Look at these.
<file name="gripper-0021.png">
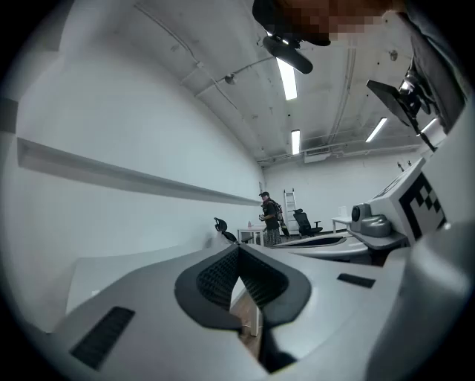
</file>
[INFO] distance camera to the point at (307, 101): 1.77 metres
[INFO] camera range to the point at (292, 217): 3.54 metres
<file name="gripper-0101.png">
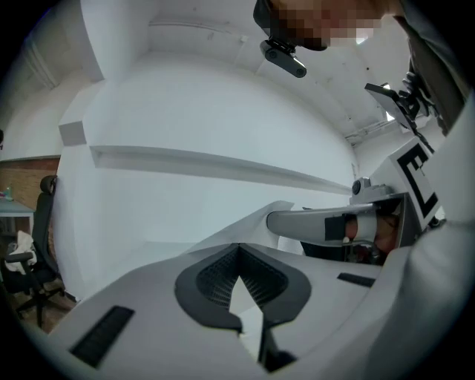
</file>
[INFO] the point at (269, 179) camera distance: 1.18 metres
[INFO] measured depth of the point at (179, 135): 0.75 metres
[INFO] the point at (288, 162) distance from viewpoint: 1.12 metres
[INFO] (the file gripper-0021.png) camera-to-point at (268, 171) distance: 4.25 metres
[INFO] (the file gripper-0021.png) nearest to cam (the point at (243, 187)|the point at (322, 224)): The point at (243, 187)
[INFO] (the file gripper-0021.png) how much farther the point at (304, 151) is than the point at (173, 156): 2.12 metres
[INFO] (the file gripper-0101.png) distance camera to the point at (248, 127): 1.00 metres
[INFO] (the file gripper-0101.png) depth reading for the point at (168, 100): 0.73 metres
